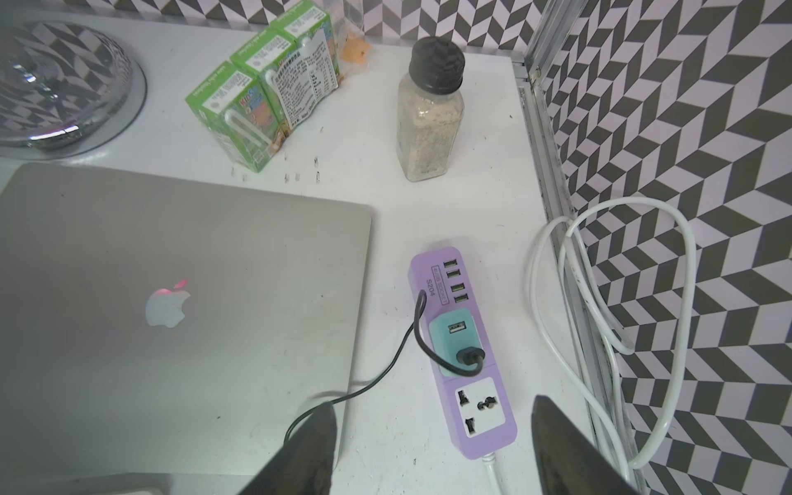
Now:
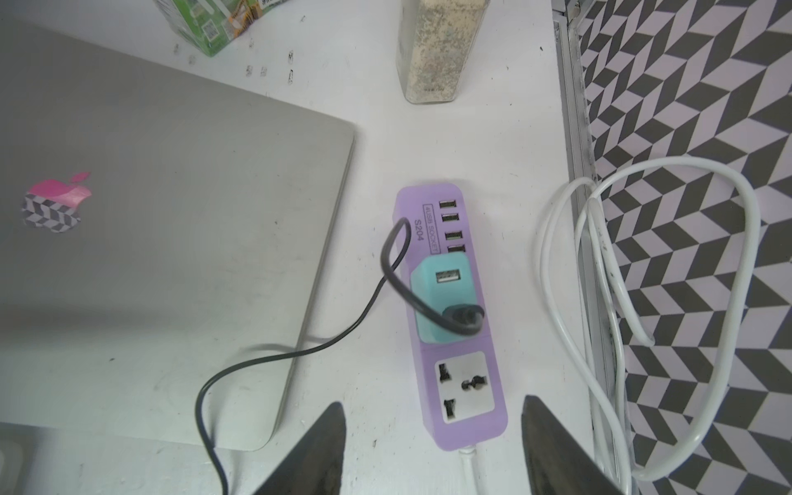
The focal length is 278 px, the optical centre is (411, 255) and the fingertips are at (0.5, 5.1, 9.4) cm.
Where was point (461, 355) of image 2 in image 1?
[475, 382]
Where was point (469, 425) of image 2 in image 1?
[487, 437]
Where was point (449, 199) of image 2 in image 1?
[451, 259]
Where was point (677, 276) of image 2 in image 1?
[646, 291]
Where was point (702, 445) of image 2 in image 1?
[685, 433]
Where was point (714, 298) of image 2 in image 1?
[675, 309]
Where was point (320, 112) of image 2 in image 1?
[343, 201]
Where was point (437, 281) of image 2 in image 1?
[449, 332]
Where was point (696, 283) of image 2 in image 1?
[661, 296]
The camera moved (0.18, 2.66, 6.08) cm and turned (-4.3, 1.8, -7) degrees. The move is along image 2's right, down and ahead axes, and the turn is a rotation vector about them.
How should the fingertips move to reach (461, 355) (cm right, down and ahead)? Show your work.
Same point in image 1: (475, 382)
Lens distortion: small, but non-square pixels can throw off triangulation
Depth ≈ 17.0 cm
Right of the camera ≈ 3.1 cm
Down from the camera ≈ 5.7 cm
From the fingertips = (right, down, depth) - fingertips = (3.1, 5.7, 17.0) - (0.5, 5.1, 9.4) = (2.6, 0.6, 7.6) cm
Is that point where the fingertips would close? no
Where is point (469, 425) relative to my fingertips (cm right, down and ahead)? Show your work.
Same point in image 1: (487, 437)
Lens distortion: small, but non-square pixels can throw off triangulation
Depth ≈ 16.1 cm
Right of the camera ≈ 3.4 cm
Down from the camera ≈ 9.2 cm
From the fingertips = (right, down, depth) - fingertips = (3.4, 9.2, 16.1) - (0.5, 5.1, 9.4) = (2.9, 4.1, 6.7) cm
Is that point where the fingertips would close? no
